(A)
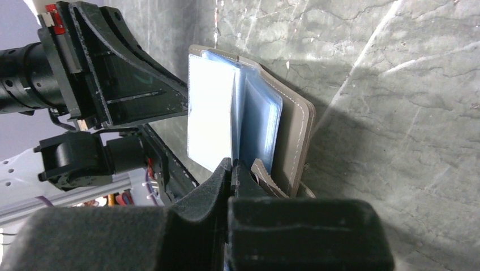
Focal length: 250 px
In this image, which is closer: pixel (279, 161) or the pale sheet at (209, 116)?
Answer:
pixel (279, 161)
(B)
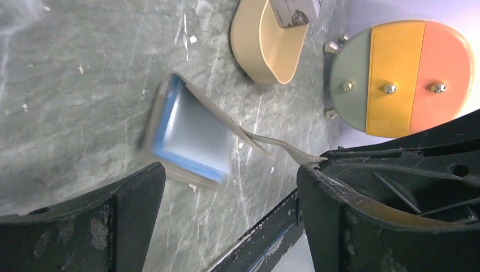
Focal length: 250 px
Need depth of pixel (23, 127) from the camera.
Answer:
around 0.137 metres
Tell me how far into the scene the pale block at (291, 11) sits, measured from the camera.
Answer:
around 0.323 metres
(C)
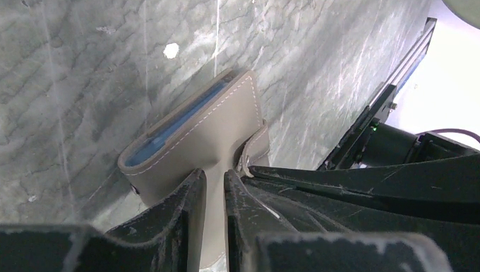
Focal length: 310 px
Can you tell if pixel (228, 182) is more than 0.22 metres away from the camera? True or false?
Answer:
false
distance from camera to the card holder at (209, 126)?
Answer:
around 0.139 metres
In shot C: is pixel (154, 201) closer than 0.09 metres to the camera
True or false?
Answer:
false
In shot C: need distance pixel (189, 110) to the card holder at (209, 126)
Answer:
around 0.011 metres
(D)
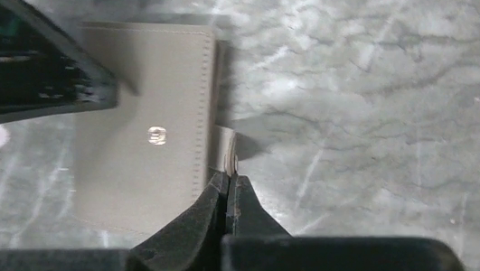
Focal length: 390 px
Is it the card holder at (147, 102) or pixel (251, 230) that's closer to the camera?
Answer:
pixel (251, 230)
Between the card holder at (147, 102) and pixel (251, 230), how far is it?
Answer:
around 0.115 metres
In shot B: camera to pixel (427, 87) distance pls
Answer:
around 0.445 metres
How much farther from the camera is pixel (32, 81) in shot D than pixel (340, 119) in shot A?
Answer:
0.036 metres
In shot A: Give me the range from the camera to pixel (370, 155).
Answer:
around 0.114 metres
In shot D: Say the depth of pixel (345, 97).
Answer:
around 0.176 metres
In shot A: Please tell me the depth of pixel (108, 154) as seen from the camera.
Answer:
around 0.398 metres
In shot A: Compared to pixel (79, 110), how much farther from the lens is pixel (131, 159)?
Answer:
around 0.218 metres
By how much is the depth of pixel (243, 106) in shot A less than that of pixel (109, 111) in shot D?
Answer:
0.032 metres
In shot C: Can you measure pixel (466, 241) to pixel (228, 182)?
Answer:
around 0.086 metres
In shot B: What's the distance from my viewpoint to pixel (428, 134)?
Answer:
around 0.169 metres
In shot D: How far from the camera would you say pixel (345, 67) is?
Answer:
around 0.174 metres
